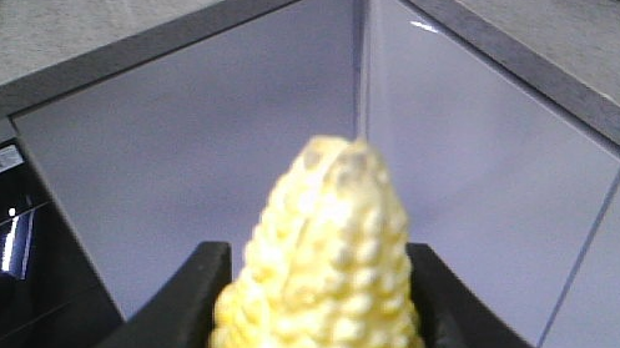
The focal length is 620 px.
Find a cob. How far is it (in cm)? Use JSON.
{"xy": [323, 333], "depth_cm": 8.2}
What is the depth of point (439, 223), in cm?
95.2
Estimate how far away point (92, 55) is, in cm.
69.4
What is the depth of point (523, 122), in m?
0.697
